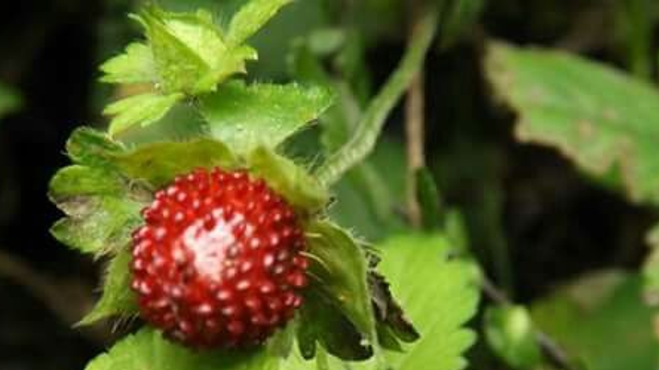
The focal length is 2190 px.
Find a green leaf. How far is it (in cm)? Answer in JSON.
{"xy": [429, 311], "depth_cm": 16.2}
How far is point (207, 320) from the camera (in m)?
0.14
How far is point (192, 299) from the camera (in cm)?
13.6
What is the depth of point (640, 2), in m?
0.22
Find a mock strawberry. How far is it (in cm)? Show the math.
Position in the image: (218, 260)
Edges: (210, 171), (227, 346)
Size in the image = √((227 − 210)² + (346 − 171)²) = 176 px
Physical size ≈ 1.1 cm
Distance = focal length × physical size ÷ size in the image = 2190 × 1.1 ÷ 176 = 13.7 cm
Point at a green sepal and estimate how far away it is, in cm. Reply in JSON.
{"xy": [337, 294], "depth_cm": 14.1}
